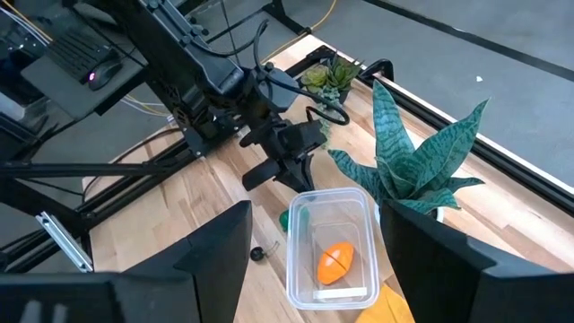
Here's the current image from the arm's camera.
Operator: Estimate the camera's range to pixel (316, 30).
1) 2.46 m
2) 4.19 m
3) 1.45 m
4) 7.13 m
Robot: 1
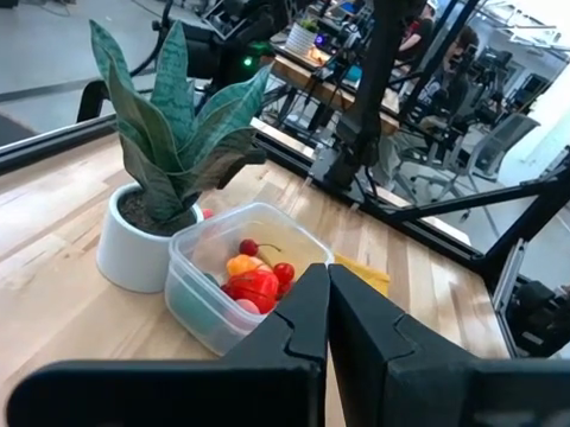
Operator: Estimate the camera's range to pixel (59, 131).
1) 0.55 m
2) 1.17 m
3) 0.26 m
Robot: 1
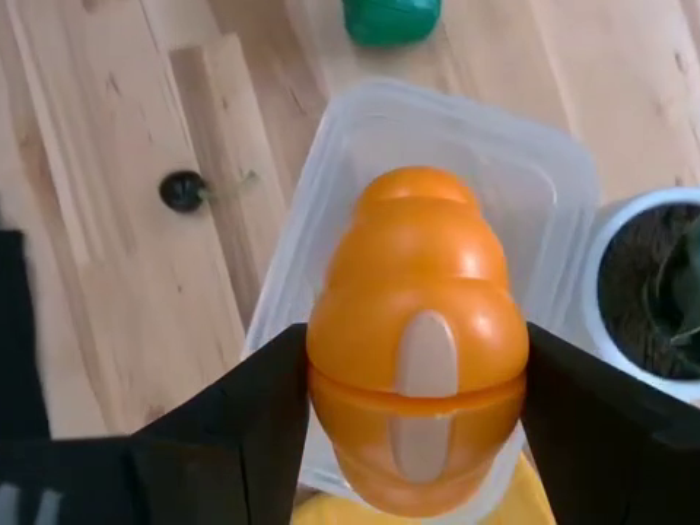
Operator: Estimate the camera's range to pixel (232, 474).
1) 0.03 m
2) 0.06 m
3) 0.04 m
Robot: 2
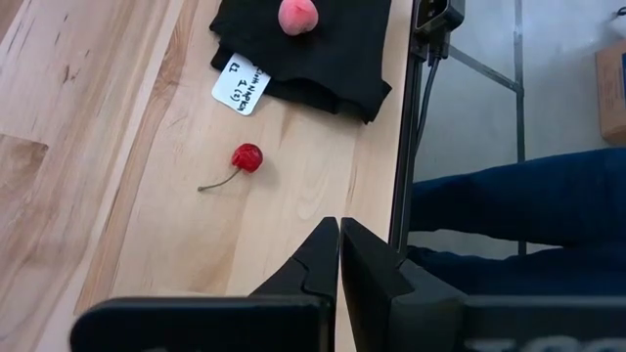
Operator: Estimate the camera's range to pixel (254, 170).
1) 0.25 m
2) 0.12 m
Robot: 1
